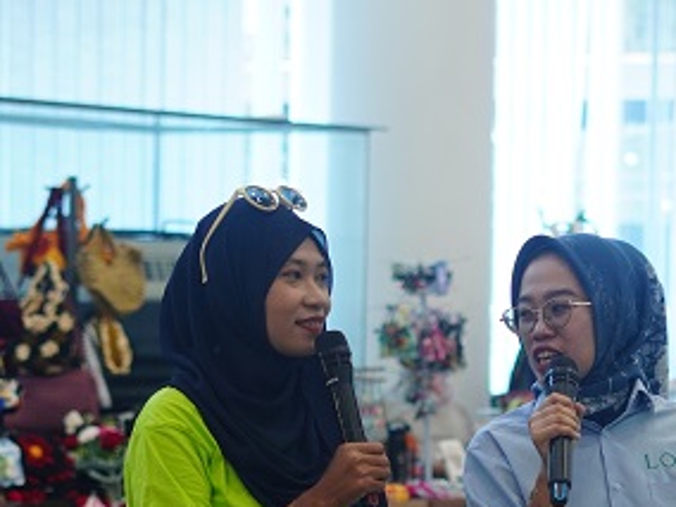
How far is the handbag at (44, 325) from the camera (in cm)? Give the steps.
Opposite edges: (42, 263), (50, 375)
Actual span ≈ 31.6 cm
Span in pixels = √((50 − 42)² + (375 − 263)²) = 112 px
Focal length ≈ 2970 px
Distance from the camera = focal length × actual span / span in pixels = 2970 × 31.6 / 112 = 838.0 cm
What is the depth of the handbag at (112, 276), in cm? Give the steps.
Opposite edges: (112, 233), (112, 313)
Actual span ≈ 22.8 cm
Span in pixels = 313 − 233 = 80 px
Distance from the camera = focal length × actual span / span in pixels = 2970 × 22.8 / 80 = 846.5 cm
